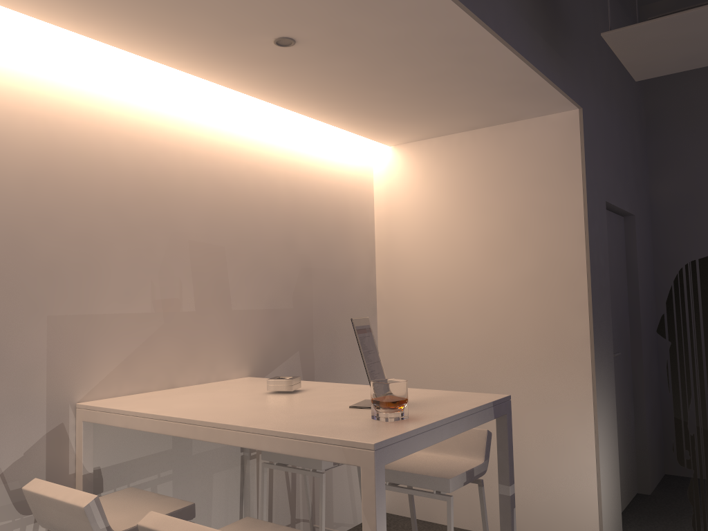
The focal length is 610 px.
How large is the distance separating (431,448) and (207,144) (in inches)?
75.5

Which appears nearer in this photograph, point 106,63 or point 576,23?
point 106,63

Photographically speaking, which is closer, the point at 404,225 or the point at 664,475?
the point at 404,225

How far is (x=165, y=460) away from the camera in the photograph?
290 cm

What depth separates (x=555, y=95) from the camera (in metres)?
3.40

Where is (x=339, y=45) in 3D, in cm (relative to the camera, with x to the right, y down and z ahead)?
(-6, -96, 268)

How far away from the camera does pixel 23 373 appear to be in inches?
94.3

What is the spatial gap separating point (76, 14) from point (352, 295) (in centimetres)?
243

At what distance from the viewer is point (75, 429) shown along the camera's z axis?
8.37 ft

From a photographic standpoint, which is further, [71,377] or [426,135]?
[426,135]

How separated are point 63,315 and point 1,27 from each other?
1.16 meters

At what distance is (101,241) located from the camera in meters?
2.69

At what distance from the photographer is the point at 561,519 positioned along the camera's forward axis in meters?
3.62

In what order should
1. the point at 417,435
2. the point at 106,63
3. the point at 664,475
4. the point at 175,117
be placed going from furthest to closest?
the point at 664,475 > the point at 175,117 > the point at 106,63 > the point at 417,435

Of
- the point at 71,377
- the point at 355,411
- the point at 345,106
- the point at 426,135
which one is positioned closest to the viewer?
the point at 355,411

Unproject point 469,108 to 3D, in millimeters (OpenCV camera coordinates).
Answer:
(673, -919, 3583)

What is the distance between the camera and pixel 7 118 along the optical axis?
2.40m

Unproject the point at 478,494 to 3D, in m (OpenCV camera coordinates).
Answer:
(0.80, 1.47, 3.93)

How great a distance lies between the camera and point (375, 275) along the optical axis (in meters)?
4.45

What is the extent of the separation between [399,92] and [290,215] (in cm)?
99

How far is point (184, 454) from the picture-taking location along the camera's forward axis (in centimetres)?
299

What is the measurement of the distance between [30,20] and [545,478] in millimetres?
3564

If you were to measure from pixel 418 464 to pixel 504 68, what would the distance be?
1.92 metres
